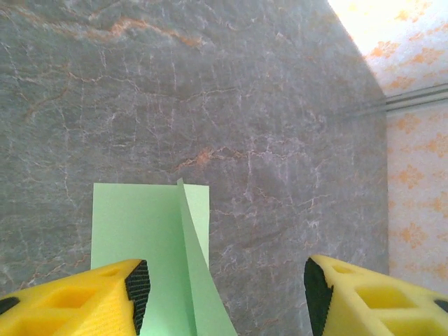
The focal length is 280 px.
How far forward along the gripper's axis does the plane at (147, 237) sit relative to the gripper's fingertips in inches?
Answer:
3in
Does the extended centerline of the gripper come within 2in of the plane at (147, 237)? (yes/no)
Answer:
no
